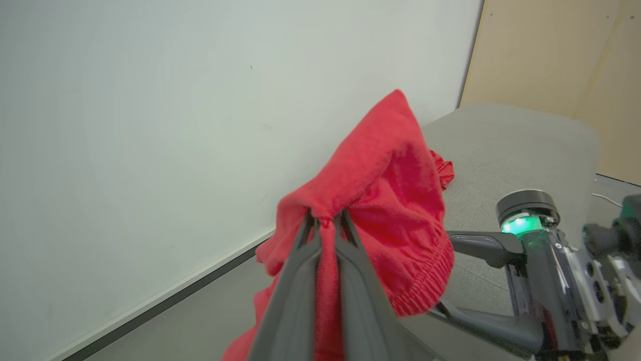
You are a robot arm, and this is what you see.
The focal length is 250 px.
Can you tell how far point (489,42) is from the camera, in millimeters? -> 1233
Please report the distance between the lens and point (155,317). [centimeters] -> 70.2
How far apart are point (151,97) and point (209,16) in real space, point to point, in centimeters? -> 21.4
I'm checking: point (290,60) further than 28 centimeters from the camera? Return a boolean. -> True
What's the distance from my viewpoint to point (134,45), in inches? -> 17.8
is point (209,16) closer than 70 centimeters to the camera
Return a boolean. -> True
